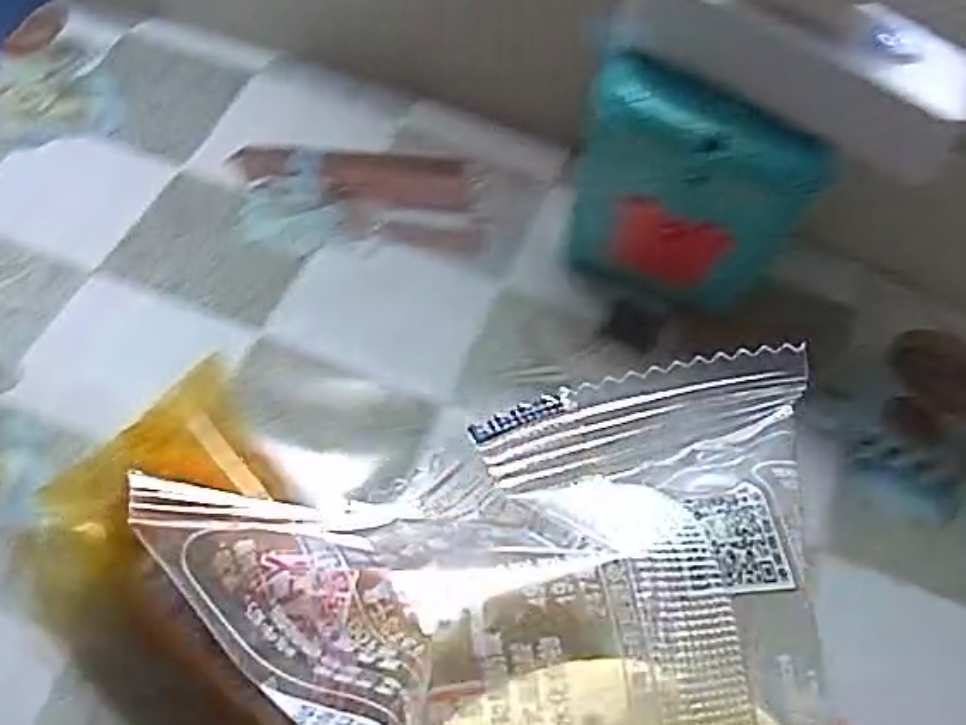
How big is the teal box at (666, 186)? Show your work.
Real size ≈ 7.6 cm
Edges: (581, 151), (785, 235)
Size in the image = sqrt((785 - 581)^2 + (235 - 151)^2) = 221 px
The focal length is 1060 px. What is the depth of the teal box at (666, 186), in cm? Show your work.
Distance = focal length * real size / size in the image = 1060 * 7.6 / 221 = 36.5 cm
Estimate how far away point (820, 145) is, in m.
0.33
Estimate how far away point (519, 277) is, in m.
0.38
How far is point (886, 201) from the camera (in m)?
0.41
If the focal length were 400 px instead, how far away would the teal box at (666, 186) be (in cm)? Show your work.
Distance = focal length * real size / size in the image = 400 * 7.6 / 221 = 13.8 cm
